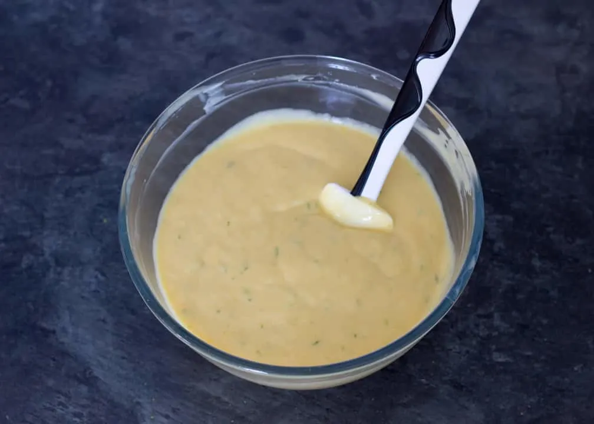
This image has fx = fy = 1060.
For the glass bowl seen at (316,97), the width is twenty-one centimetres.
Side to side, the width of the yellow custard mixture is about seventeen centimetres.
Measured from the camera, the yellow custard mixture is sixty centimetres away.
